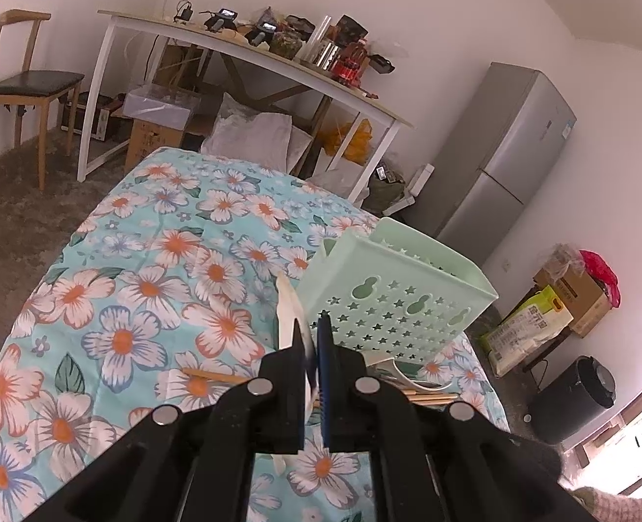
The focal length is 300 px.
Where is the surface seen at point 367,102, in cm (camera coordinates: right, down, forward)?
(15.2, -49.9, 85.5)

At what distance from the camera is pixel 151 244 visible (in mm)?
267

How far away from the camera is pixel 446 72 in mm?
1806

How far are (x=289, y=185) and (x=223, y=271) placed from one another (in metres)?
0.256

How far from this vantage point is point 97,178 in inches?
39.11

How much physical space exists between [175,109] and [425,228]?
1757mm

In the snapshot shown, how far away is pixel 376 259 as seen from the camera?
0.707 ft

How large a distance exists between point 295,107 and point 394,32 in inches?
36.40

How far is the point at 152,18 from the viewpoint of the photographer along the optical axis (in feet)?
1.981

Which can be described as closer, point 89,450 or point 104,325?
point 89,450

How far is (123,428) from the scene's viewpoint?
140 millimetres

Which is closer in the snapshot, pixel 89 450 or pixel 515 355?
pixel 89 450

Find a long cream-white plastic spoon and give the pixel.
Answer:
[287, 312]

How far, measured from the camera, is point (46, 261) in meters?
0.614

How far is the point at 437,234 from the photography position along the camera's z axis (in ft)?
6.423

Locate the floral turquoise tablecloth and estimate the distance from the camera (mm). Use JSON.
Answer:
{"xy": [143, 278], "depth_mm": 222}

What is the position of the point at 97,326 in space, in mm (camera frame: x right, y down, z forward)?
(-164, 49, 174)

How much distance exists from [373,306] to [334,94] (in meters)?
0.815

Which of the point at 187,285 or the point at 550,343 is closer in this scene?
the point at 187,285
